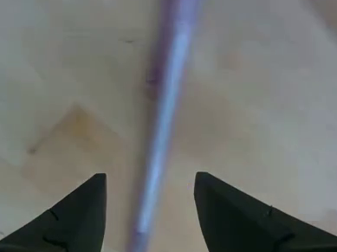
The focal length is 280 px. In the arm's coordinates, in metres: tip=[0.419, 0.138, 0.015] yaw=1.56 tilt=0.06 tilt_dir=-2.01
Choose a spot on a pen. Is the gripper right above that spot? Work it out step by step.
Pen: pixel (168, 72)
Spot straight below the gripper: (156, 172)
Error right in the image ≈ 0.003 m
Error up in the image ≈ 0.042 m
Image right, in the arm's axes = (cos(yaw), sin(yaw)) = (cos(1.56), sin(1.56)) = (0.011, 1.000)
Image up, in the arm's axes = (-sin(yaw), cos(yaw)) = (-1.000, 0.011)
Move = error right × image right + error up × image up = 0.003 × (0.011, 1.000) + 0.042 × (-1.000, 0.011) = (-0.042, 0.003) m
Goal = tip + move = (0.419, 0.138) + (-0.042, 0.003) = (0.377, 0.141) m
Length of the move = √((-0.042)² + 0.003²) = 0.042 m
Lined up (within 0.02 m)? 0.042 ≥ 0.02, so no
